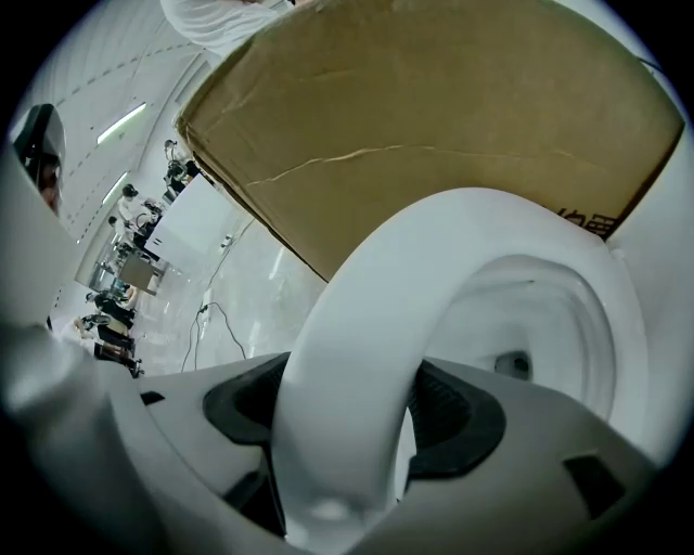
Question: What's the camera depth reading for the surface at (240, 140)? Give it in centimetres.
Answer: 10.8 centimeters

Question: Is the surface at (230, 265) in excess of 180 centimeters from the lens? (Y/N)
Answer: N

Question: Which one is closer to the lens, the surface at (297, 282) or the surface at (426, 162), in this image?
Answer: the surface at (426, 162)

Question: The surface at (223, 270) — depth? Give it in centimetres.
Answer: 103.6 centimeters

